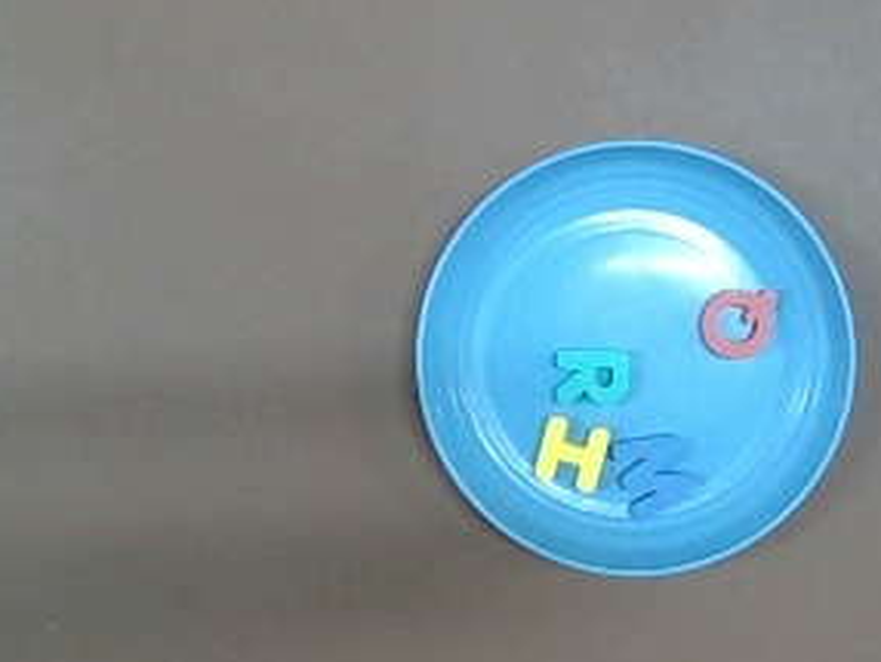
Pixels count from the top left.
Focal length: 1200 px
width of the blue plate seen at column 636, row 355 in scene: 19.8 cm
